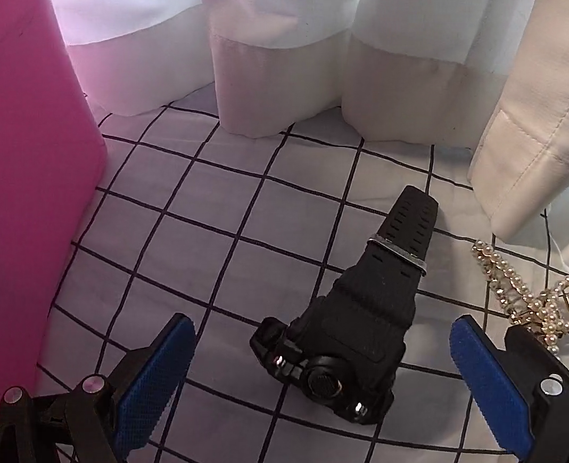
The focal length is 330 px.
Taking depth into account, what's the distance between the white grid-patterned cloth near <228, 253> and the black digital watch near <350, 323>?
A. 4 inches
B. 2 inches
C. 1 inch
A.
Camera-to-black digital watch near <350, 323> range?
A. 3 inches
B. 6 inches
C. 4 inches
C.
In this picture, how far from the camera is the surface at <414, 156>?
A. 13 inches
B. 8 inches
B.
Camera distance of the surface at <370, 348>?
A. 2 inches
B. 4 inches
B.
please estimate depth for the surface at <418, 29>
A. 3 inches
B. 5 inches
B.
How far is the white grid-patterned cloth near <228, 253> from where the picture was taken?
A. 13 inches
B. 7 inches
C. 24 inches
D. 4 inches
B.
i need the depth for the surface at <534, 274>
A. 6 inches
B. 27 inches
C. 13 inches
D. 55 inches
A.
